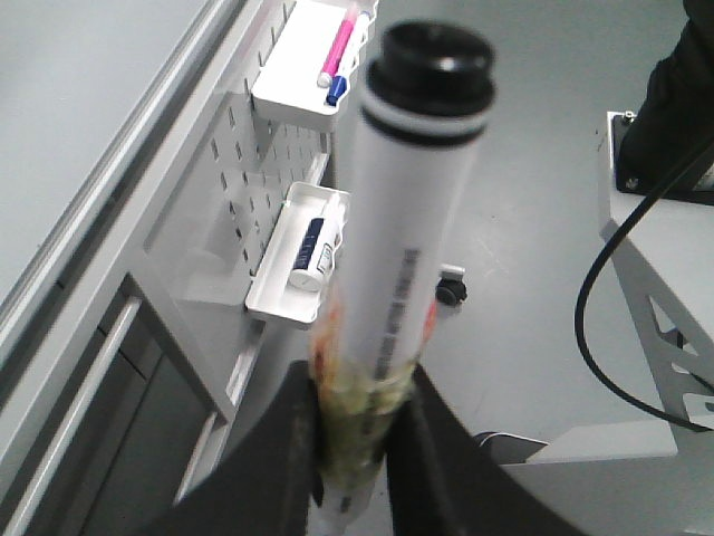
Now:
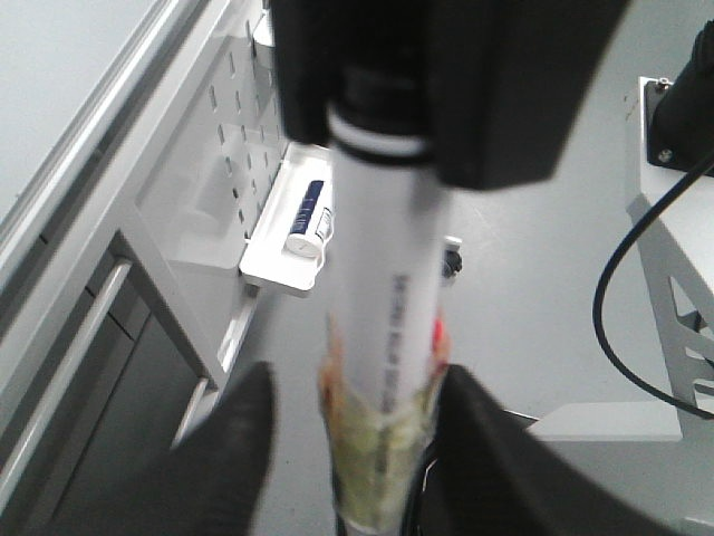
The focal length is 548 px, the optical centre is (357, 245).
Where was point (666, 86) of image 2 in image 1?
[631, 119]
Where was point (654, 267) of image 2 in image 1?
[632, 286]
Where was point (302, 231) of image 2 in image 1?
[305, 267]
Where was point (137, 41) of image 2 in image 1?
[144, 104]
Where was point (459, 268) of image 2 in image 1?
[464, 297]
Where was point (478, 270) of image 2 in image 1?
[482, 298]
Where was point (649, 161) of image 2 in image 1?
[618, 188]
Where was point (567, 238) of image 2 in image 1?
[568, 263]
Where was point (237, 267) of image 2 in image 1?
[242, 303]
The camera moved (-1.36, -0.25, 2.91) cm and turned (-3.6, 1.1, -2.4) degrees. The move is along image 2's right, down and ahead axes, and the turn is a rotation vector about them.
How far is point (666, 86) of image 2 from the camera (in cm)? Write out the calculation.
Match in image 1: (631, 119)
Lens distortion: small
Without the rotation = (631, 119) rotated by (3.6, -1.1, 2.4) degrees = (628, 95)
Shift in x = 628 - 666 = -38 px
Pixels from centre = 628 - 357 = 271 px
Depth = (focal length * move right - pixels from centre * move ahead) / shift = (548 * (-1.36) - 271 * 2.91) / (-38) = (-745.28 - 788.61) / (-38) = -1533.89 / (-38) = 40.4 cm
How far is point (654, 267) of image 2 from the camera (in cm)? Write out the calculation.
Match in image 1: (632, 286)
Lens distortion: small
Without the rotation = (632, 286) rotated by (3.6, -1.1, 2.4) degrees = (617, 262)
Shift in x = 617 - 654 = -37 px
Pixels from centre = 617 - 357 = 260 px
Depth = (focal length * move right - pixels from centre * move ahead) / shift = (548 * (-1.36) - 260 * 2.91) / (-37) = (-745.28 - 756.6) / (-37) = -1501.88 / (-37) = 40.6 cm
